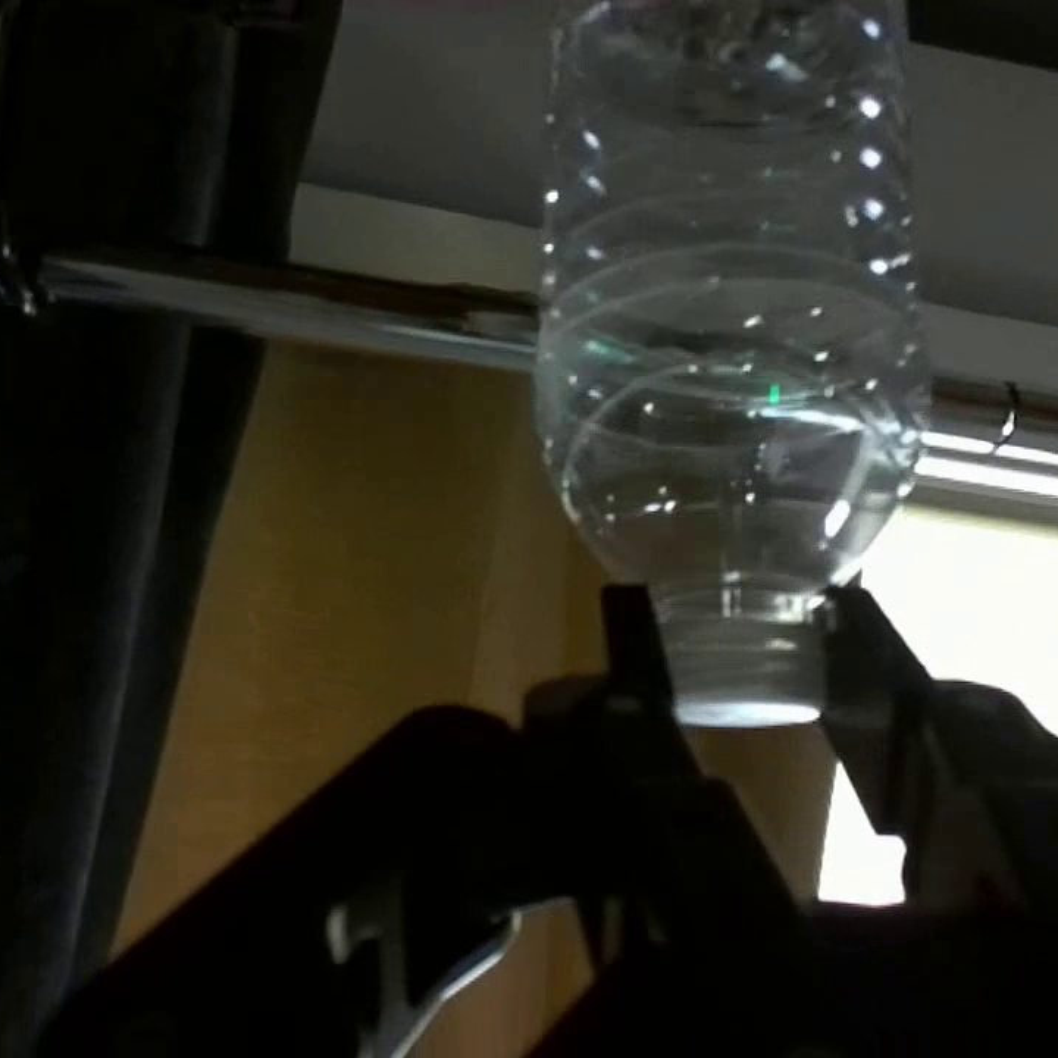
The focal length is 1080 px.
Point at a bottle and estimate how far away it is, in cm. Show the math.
Location: (729, 340)
Edges: (537, 362), (925, 362)
Span in the image = 925 − 537 = 388 px
Actual span ≈ 5.6 cm
Distance = focal length × actual span ÷ span in the image = 1080 × 5.6 ÷ 388 = 15.6 cm
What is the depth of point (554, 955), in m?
0.952
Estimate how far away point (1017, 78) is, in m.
1.141
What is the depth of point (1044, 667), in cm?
112.8
